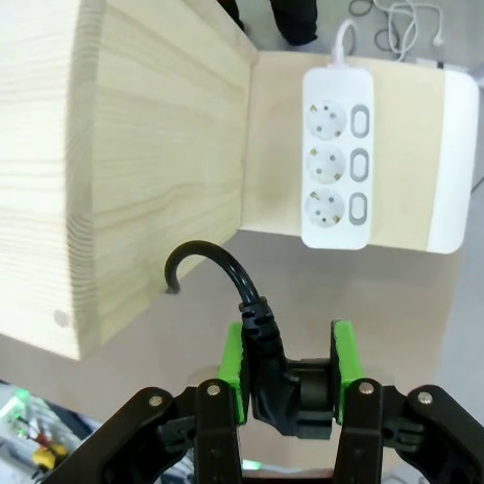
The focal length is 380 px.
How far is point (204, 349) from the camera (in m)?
0.522
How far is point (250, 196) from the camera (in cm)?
41.0
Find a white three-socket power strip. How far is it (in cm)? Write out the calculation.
Location: (339, 100)
Endpoints: (336, 248), (339, 66)
Span in pixels = sqrt((339 - 336)^2 + (248 - 66)^2) = 182 px
Physical span: about 17.9 cm
Depth = focal length * physical span / span in pixels = 380 * 17.9 / 182 = 37.4 cm
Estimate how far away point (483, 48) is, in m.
1.154
